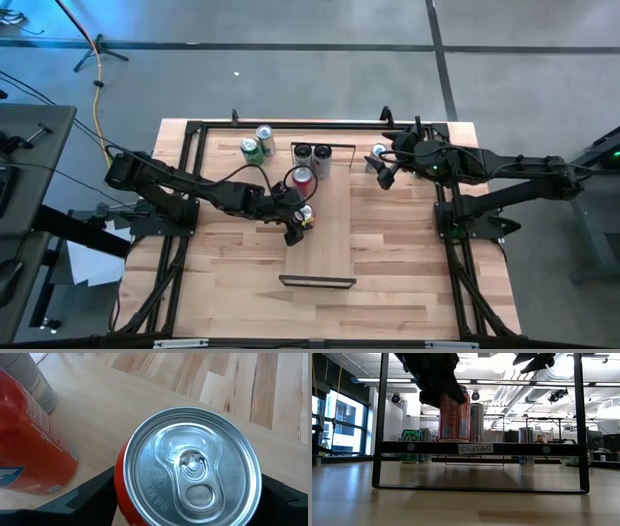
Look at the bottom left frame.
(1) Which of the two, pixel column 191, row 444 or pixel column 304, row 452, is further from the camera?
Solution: Pixel column 304, row 452.
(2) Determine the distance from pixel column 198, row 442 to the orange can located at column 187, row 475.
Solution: About 0.7 inches, straight-line.
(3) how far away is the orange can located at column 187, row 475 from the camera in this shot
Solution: 3.0 inches from the camera.
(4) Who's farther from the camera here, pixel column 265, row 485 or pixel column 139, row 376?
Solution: Pixel column 139, row 376, I'd say.
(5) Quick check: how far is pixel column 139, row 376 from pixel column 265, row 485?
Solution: 11.1 inches or so.
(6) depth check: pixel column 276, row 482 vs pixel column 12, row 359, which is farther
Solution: It's pixel column 12, row 359.
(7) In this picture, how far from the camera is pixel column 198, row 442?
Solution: I'd estimate 3.3 inches.
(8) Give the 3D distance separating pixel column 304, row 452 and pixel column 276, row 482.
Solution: Roughly 8.4 inches in a straight line.
